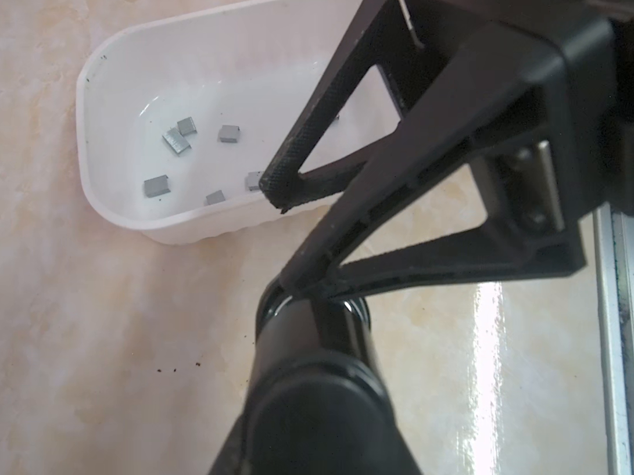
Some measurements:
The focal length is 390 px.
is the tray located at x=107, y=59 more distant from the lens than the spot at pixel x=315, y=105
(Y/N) Y
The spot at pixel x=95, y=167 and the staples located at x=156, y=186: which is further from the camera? the staples located at x=156, y=186
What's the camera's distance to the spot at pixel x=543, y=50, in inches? about 2.8 inches
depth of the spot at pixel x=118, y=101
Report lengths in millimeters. about 307 millimeters
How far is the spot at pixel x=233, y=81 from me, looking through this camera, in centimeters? about 35.0 centimeters
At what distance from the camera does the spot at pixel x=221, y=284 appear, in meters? about 0.294 meters
